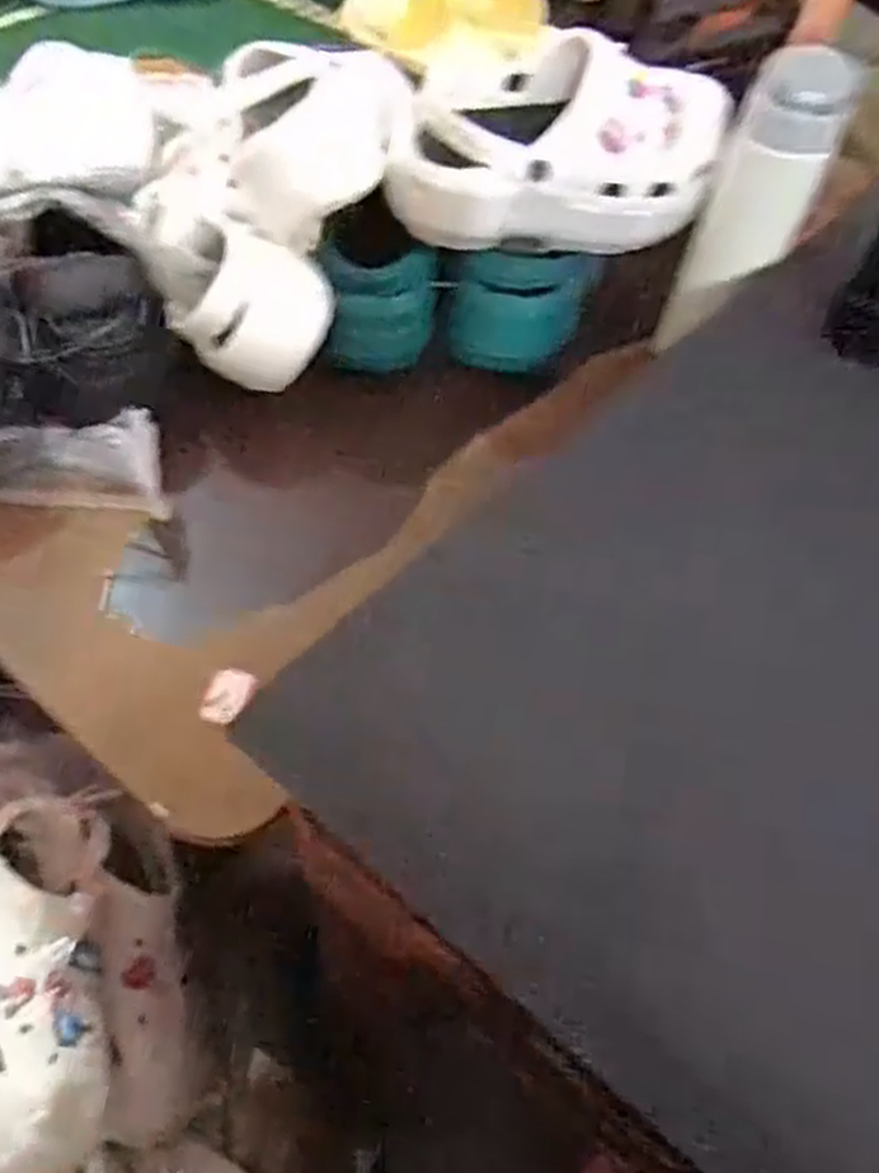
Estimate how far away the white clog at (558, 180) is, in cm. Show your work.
Endpoints: (392, 141), (720, 150)
Real size ≈ 23.5 cm
Size in the image = √((720 - 392)² + (150 - 141)²) = 328 px
Focal length ≈ 950 px
Distance from the camera = focal length × real size / size in the image = 950 × 23.5 / 328 = 68.1 cm
